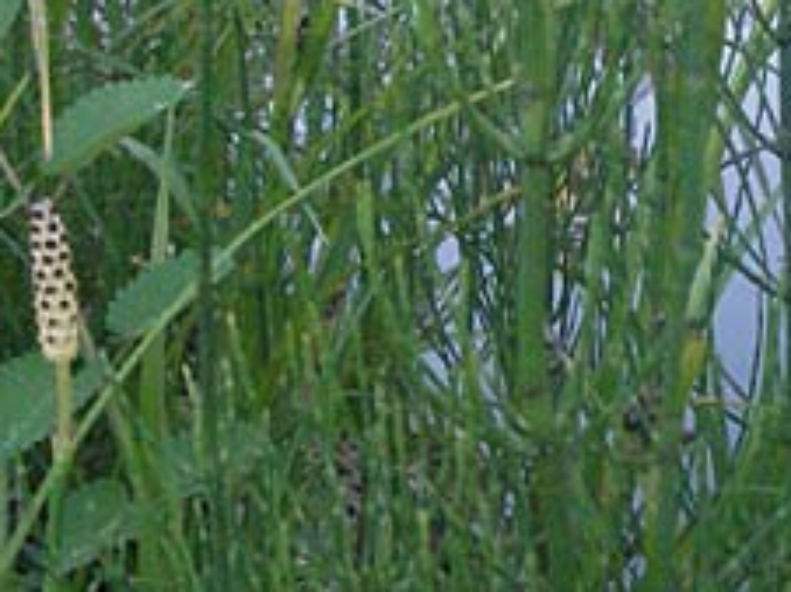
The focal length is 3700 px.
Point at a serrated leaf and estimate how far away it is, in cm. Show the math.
Pixel: (110, 117)
Endpoints: (47, 166), (183, 82)
Size in the image = √((183 - 47)² + (166 - 82)²) = 160 px
Physical size ≈ 2.7 cm
Depth = focal length · physical size / size in the image = 3700 · 2.7 / 160 = 62.4 cm
